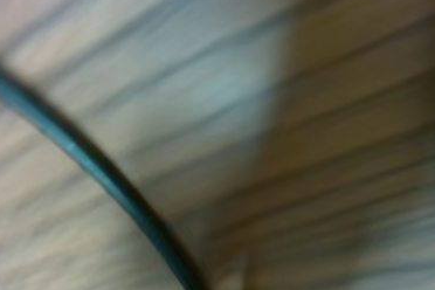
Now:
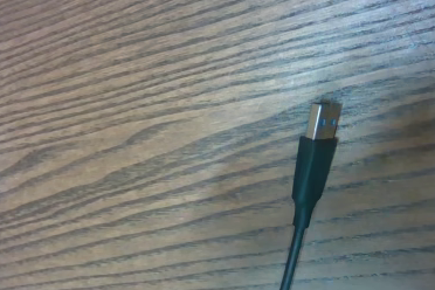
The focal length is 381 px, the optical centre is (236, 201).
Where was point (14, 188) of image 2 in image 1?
out of view
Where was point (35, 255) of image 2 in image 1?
out of view
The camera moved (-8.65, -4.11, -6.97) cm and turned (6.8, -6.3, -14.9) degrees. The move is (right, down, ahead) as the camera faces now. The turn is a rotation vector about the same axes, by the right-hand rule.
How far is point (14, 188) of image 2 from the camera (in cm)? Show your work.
In image 1: out of view, so can't triangulate
Estimated depth ≈ 21.4 cm
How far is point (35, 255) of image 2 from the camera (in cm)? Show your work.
In image 1: out of view, so can't triangulate
Estimated depth ≈ 22.2 cm
